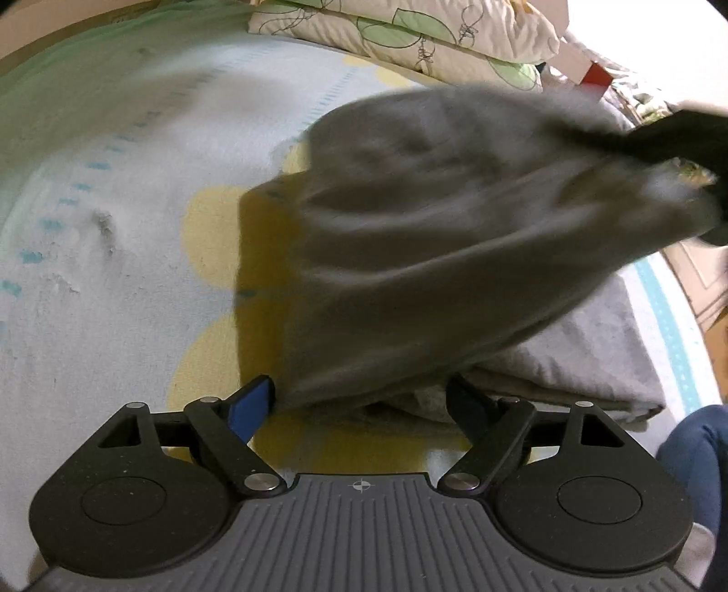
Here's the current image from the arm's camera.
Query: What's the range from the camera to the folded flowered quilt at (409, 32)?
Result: Around 19.4 inches.
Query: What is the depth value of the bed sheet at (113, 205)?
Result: I'd say 7.0 inches.
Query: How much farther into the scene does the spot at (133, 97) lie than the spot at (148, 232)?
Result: Looks like 2.9 inches.
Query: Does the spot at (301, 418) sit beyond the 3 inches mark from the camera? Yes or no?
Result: Yes.
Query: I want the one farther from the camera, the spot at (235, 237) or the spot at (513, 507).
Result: The spot at (235, 237) is the more distant one.
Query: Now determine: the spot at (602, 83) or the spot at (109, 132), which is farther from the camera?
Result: The spot at (602, 83).
